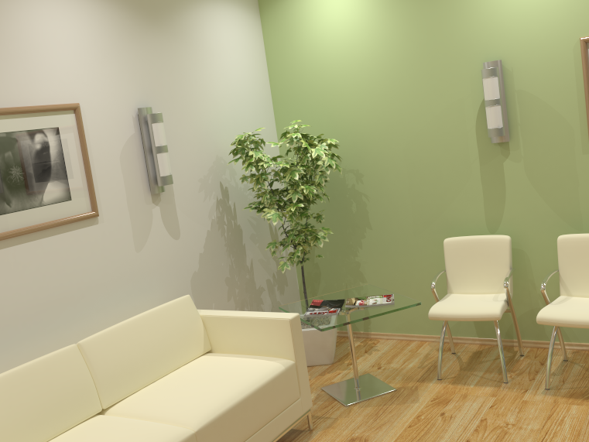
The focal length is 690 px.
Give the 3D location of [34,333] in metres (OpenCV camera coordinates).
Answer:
(-1.44, 0.62, 3.85)

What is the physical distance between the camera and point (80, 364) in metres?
3.66

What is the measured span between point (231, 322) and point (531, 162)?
7.83 ft

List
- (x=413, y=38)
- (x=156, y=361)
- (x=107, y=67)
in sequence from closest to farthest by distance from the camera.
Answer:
1. (x=156, y=361)
2. (x=107, y=67)
3. (x=413, y=38)

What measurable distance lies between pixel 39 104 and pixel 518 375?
137 inches

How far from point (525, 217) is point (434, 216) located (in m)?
0.69

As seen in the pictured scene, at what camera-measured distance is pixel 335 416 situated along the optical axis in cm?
442

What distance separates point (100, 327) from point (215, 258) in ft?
3.85

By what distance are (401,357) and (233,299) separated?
137cm

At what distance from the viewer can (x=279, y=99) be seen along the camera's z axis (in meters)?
5.86

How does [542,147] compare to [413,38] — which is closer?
[542,147]

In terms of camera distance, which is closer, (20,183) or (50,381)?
(50,381)

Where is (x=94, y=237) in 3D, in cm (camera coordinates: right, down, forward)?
(-123, 10, 422)

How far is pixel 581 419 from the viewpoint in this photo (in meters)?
3.92

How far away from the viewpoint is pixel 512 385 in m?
4.49

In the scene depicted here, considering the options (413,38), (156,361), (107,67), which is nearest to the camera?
(156,361)

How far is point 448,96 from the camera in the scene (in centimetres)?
507

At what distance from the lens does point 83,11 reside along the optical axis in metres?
4.21

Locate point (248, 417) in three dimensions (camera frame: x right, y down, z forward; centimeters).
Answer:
(-24, 105, 372)

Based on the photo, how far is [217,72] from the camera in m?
5.29

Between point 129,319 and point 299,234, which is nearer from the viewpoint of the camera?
point 129,319

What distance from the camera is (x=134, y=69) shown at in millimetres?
4551

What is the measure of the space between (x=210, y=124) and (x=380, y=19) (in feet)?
5.02
